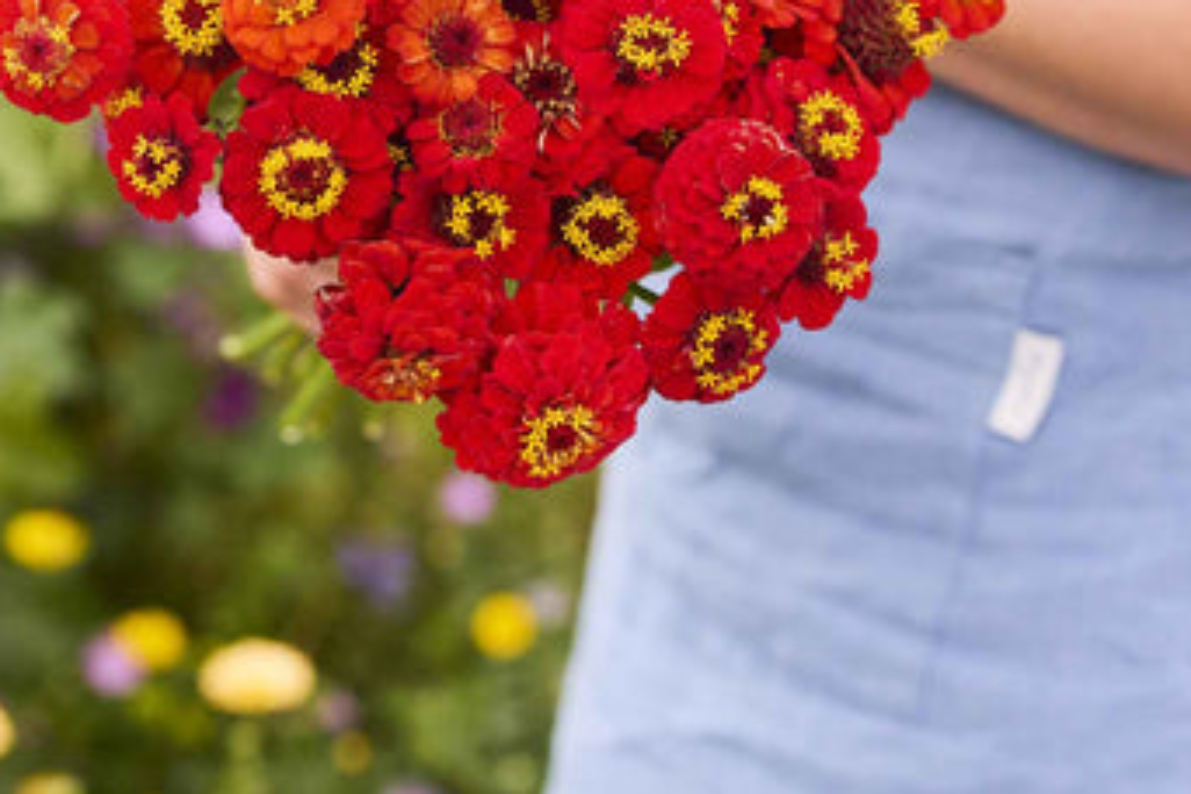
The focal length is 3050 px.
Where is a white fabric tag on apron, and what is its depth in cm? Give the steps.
Pixel: (1025, 384)
Edge pixels: (1008, 437), (1042, 332)
Size in pixels = sqrt((1042 - 1008)**2 + (437 - 332)**2) = 110 px
Real size ~ 3.6 cm
Depth = focal length * real size / size in pixels = 3050 * 3.6 / 110 = 99.8 cm
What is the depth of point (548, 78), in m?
0.79
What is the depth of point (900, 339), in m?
1.03
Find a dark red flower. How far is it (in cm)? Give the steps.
Pixel: (548, 391)
Edge pixels: (471, 468), (625, 311)
Size in pixels = sqrt((625 - 471)**2 + (468 - 311)**2) = 220 px
Real size ~ 5.5 cm
Depth = focal length * real size / size in pixels = 3050 * 5.5 / 220 = 76.2 cm
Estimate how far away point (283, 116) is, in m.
0.78
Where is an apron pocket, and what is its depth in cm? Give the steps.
Pixel: (847, 475)
Edge pixels: (743, 680), (966, 242)
Size in pixels = sqrt((966 - 743)**2 + (680 - 242)**2) = 492 px
Real size ~ 16.8 cm
Depth = focal length * real size / size in pixels = 3050 * 16.8 / 492 = 104.1 cm
